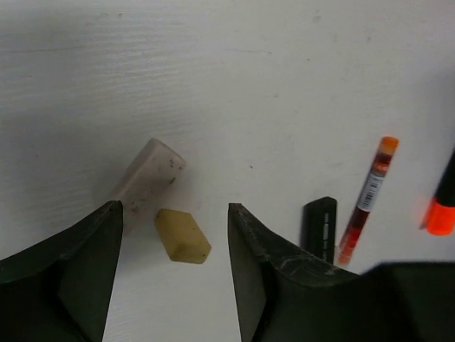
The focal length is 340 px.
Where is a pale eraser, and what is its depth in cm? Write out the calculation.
Position in the image: (156, 167)
Edges: (124, 174), (158, 198)
Size in pixels = √((158 − 124)² + (198 − 174)²) = 42 px
Actual size ≈ 2.2 cm
Depth = focal length × actual size / size in pixels = 340 × 2.2 / 42 = 17.8 cm
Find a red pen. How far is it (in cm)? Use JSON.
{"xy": [387, 146], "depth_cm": 23.9}
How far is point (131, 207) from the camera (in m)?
0.179
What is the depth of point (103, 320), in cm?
11.7
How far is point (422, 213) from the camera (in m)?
0.305
